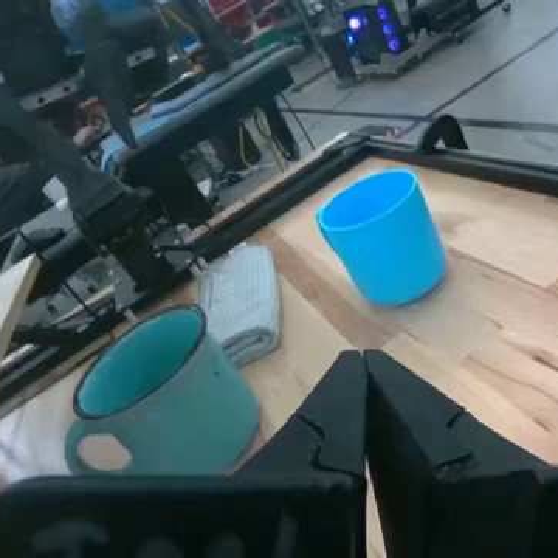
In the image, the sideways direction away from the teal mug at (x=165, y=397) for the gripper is right.
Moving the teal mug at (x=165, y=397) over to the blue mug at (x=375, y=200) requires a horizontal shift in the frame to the right.
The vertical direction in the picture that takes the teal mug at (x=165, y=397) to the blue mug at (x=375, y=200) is up.
